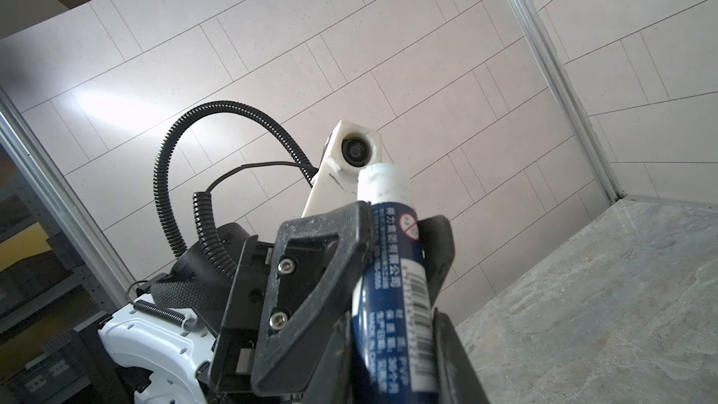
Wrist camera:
> Give the distance from the end effector fingertips to the barcode. Round it.
0.02 m
> I need to know whether the blue-and-white glue stick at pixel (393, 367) is less than 0.06 m from the hand's fingertips.
(1) Yes (2) No
(1) Yes
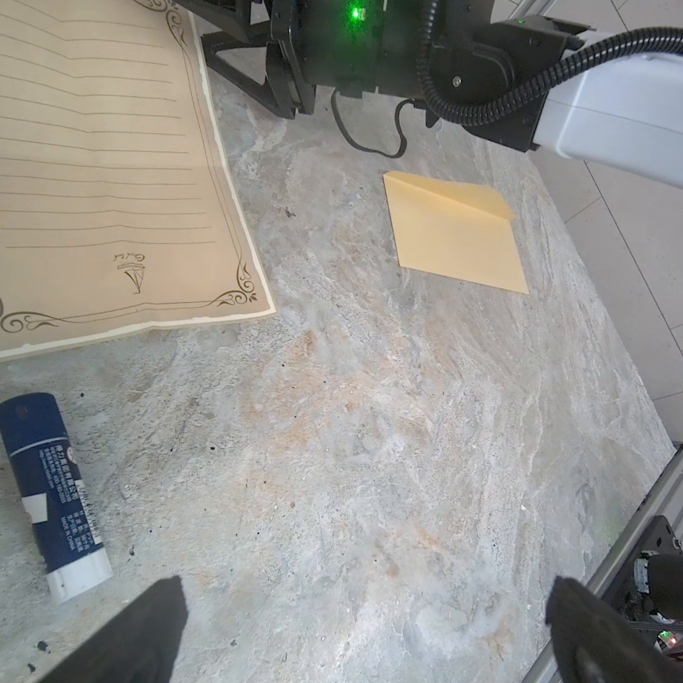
> Give the distance from the end effector fingertips to the small blue cylinder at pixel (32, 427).
(1) 0.20 m (2) 0.13 m
(1) 0.20 m
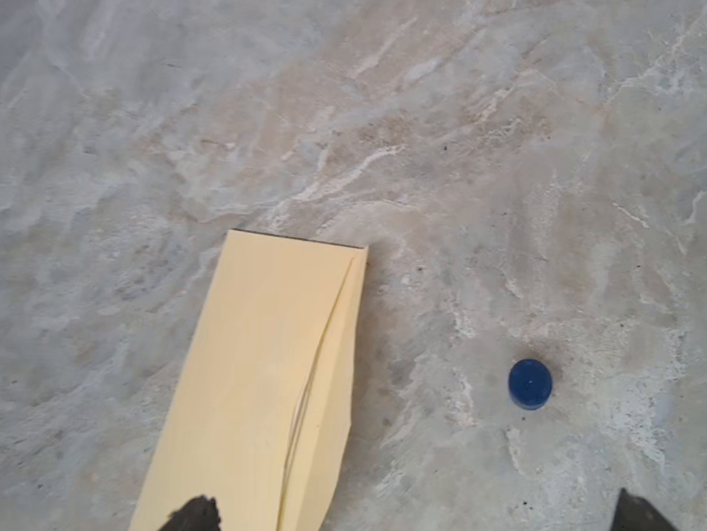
> Give the distance from the end effector fingertips to the small blue cap.
(1) 0.34 m (2) 0.20 m
(2) 0.20 m
